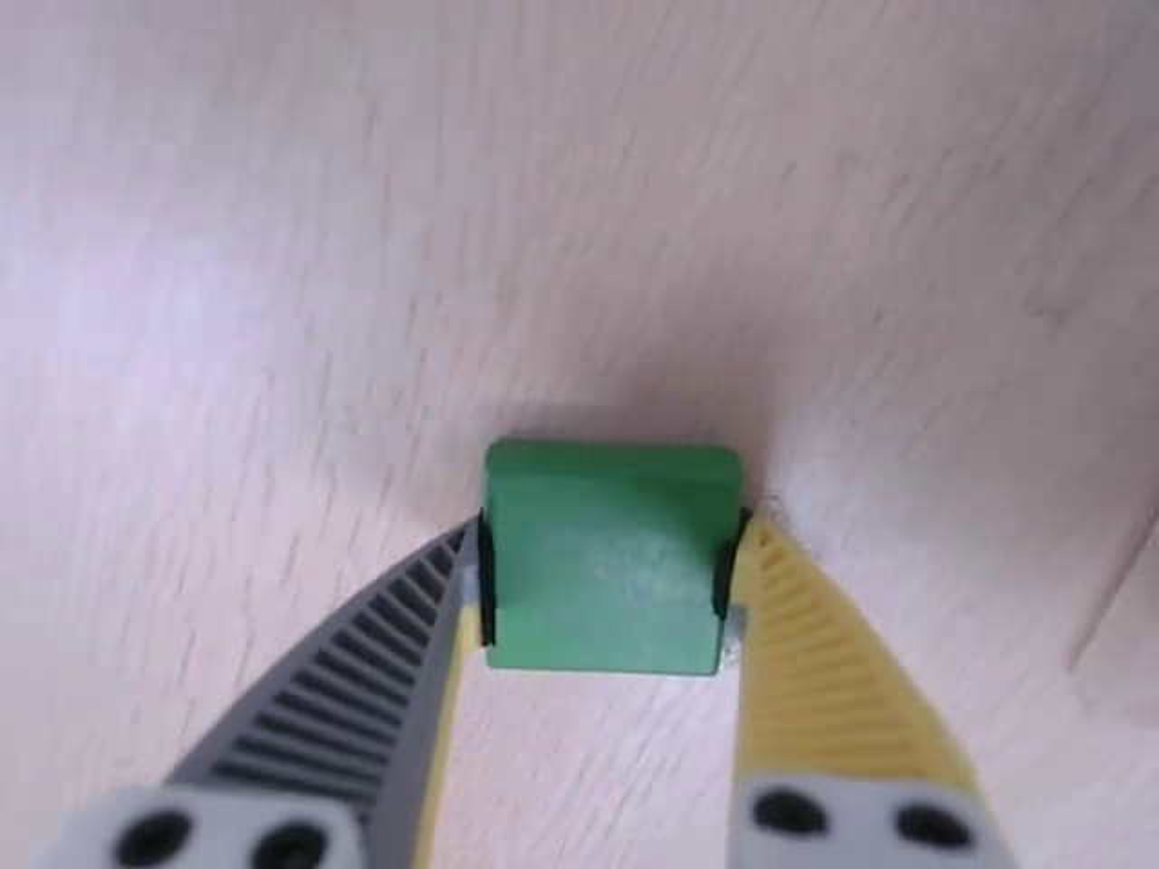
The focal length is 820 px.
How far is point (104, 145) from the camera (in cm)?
9.2
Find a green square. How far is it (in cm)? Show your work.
Position in the image: (609, 534)
Edges: (495, 554), (716, 561)
Apparent size = √((716 − 495)² + (561 − 554)²) = 221 px
Actual size ≈ 3.1 cm
Distance from the camera = focal length × actual size ÷ apparent size = 820 × 3.1 ÷ 221 = 11.5 cm
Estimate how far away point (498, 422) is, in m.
0.107
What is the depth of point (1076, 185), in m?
0.093
